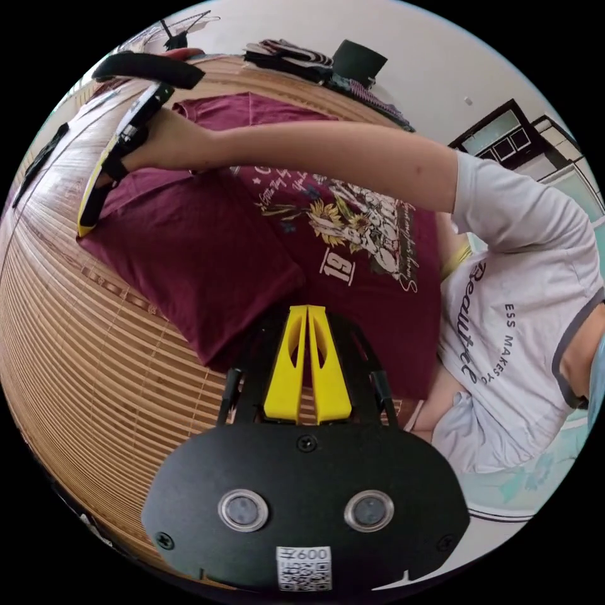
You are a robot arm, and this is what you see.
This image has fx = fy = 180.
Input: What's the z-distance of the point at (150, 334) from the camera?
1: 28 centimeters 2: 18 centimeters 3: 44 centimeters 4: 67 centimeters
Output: 2
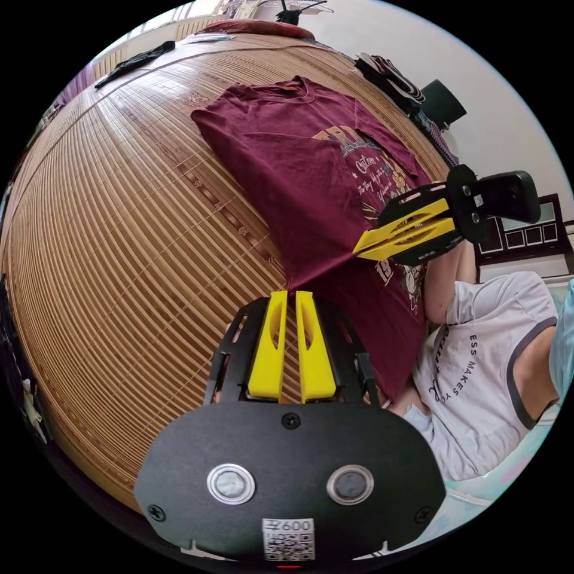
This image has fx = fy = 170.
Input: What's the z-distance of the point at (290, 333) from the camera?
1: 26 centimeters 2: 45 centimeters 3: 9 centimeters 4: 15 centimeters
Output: 1
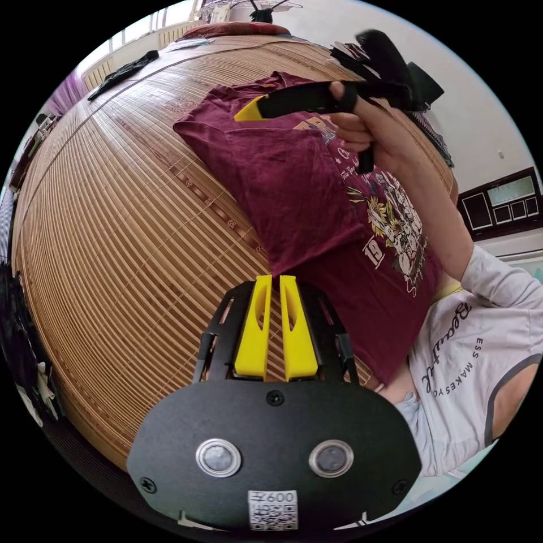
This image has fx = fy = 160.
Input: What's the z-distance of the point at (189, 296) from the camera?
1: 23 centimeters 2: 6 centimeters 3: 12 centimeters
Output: 1
